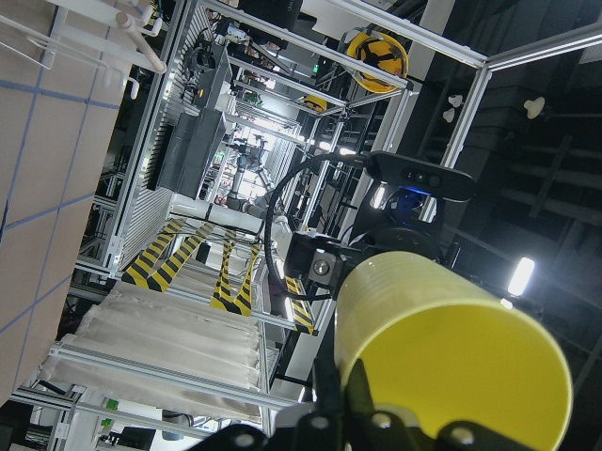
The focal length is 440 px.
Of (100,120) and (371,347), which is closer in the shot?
(371,347)

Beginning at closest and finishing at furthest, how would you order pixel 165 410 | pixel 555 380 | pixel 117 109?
pixel 555 380
pixel 117 109
pixel 165 410

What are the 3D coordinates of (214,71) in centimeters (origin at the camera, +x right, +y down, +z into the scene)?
(-44.5, -78.1, 219.0)

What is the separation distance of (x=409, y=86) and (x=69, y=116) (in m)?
1.355

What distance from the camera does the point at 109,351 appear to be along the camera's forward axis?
7.754 ft

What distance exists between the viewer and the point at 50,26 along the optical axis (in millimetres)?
673

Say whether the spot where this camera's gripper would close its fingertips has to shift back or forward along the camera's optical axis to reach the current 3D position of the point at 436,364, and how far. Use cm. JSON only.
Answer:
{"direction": "forward", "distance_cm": 5.5}

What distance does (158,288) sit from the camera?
1.888m

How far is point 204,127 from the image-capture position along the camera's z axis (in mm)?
2103

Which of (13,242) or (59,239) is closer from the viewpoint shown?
(13,242)

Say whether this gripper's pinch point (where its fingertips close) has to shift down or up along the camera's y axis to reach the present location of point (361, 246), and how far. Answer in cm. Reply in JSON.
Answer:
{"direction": "up", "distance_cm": 4.3}

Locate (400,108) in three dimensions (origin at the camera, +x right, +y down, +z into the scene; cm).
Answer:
(40.8, -50.2, 184.1)

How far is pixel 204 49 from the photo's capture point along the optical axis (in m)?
2.072

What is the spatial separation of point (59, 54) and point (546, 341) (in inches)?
32.73

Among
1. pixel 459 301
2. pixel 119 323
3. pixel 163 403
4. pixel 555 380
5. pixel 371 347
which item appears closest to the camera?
pixel 459 301

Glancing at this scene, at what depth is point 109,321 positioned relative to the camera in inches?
102.40

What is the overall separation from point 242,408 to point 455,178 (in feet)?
6.625

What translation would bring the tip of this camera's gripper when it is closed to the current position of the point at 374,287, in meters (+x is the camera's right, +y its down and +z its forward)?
(0.016, -0.034, 0.011)

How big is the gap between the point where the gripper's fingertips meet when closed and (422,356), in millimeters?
75

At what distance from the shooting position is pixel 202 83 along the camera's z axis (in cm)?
219.9

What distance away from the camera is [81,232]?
1.210 meters

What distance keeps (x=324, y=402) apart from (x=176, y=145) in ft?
6.925

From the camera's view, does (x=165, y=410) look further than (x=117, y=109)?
Yes

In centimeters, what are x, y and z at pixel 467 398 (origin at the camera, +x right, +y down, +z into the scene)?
(7.8, 8.2, 20.8)

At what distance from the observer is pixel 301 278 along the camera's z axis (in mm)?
263

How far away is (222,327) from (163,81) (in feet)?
6.014

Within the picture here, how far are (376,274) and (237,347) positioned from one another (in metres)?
2.829
